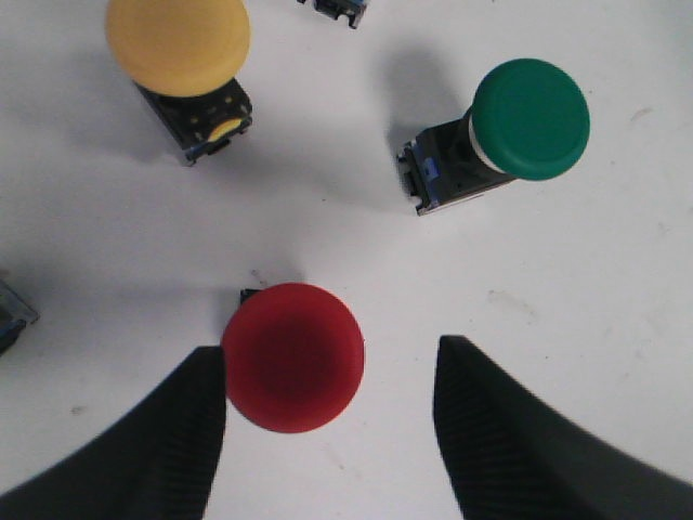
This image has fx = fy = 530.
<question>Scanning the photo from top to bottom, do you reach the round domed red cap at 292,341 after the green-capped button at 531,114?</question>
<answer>Yes</answer>
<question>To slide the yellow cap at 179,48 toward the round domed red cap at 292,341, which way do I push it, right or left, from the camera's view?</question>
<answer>Right</answer>
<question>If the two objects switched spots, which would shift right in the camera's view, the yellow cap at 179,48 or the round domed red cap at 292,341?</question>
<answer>The yellow cap</answer>
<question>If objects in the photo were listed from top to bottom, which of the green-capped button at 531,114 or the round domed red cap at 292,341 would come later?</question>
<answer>The round domed red cap</answer>
